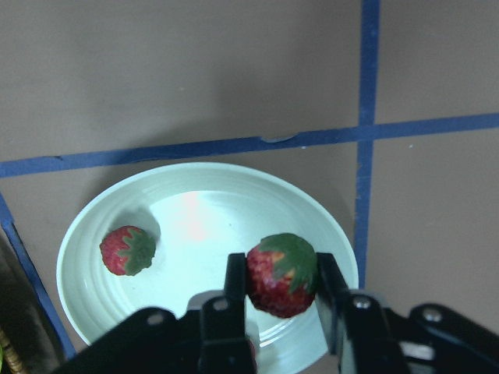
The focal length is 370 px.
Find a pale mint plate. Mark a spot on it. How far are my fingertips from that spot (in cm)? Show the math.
Where the fingertips would meet: at (281, 274), depth ≈ 15.9 cm
Pale mint plate: at (205, 210), depth ≈ 23.6 cm
Forward = object depth − fingertip depth = 23.6 − 15.9 = 7.7 cm
Right of the fingertips ≈ -4.4 cm
Down from the fingertips ≈ -2.3 cm
Total distance = √(forward² + right² + down²) = √(7.7² + (-4.4)² + (-2.3)²) = 9.2 cm
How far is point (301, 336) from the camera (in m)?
0.28
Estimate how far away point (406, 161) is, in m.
0.23
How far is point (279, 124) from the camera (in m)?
0.22
